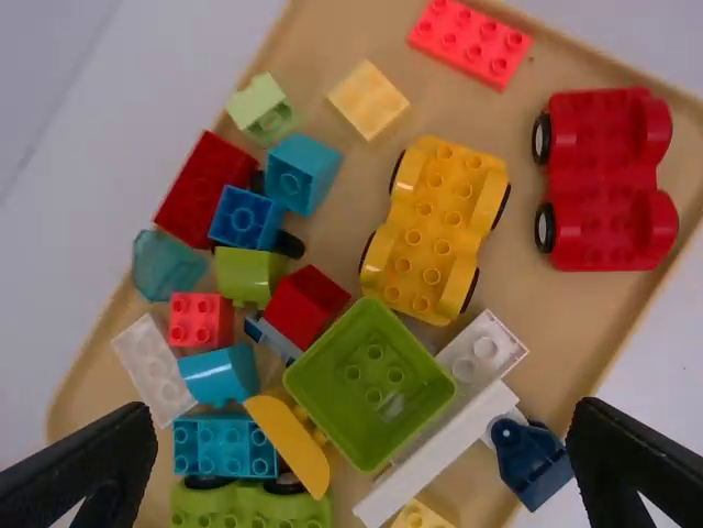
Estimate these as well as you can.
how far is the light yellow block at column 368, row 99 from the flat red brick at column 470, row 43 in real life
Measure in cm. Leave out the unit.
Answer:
6.7
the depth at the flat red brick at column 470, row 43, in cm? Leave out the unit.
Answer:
24.4
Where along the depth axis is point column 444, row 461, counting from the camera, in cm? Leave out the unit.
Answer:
20.2
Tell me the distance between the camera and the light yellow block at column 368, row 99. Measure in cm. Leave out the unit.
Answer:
24.1
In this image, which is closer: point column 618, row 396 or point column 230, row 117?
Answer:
point column 618, row 396
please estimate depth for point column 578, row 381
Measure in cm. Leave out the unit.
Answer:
23.6
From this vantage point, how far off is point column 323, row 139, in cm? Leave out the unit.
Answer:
26.6
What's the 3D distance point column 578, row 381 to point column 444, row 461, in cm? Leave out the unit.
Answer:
9.2
